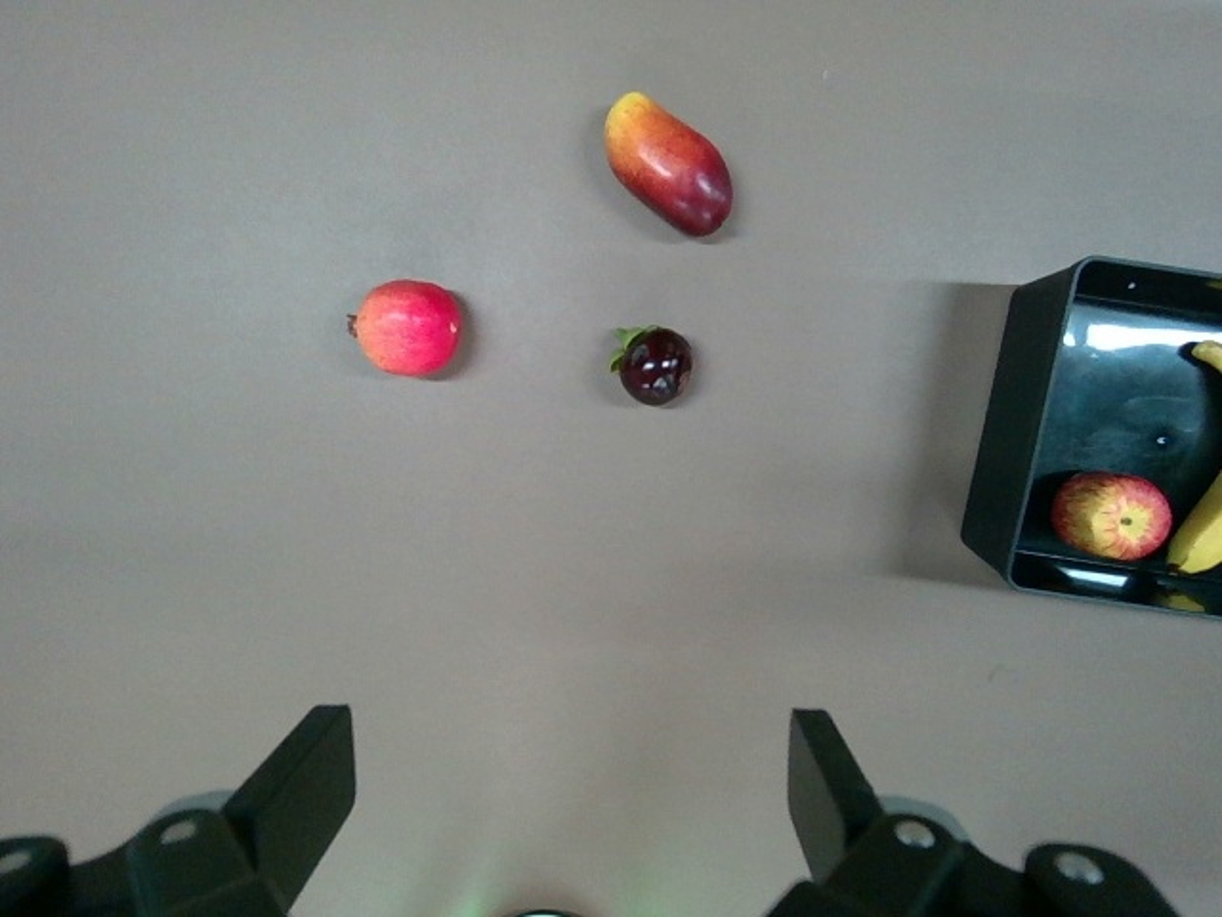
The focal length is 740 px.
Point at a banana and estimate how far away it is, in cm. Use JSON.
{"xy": [1194, 549], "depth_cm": 59.2}
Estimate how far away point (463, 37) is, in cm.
58.7
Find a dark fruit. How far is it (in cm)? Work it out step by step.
Location: (652, 362)
Edges: (645, 402), (658, 326)
Apparent size = √((658 − 645)² + (402 − 326)²) = 77 px
Physical size ≈ 6.0 cm
Depth = focal length × physical size ÷ apparent size = 740 × 6.0 ÷ 77 = 57.7 cm
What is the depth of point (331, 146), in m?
0.602
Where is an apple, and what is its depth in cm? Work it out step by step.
Location: (1110, 514)
Edges: (1112, 472), (1112, 558)
Apparent size = 558 − 472 = 86 px
Physical size ≈ 6.7 cm
Depth = focal length × physical size ÷ apparent size = 740 × 6.7 ÷ 86 = 57.7 cm
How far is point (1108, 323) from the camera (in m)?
0.604
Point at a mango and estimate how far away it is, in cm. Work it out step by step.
Location: (663, 161)
Edges: (605, 118), (729, 211)
Apparent size = √((729 − 605)² + (211 − 118)²) = 155 px
Physical size ≈ 11.7 cm
Depth = focal length × physical size ÷ apparent size = 740 × 11.7 ÷ 155 = 55.9 cm
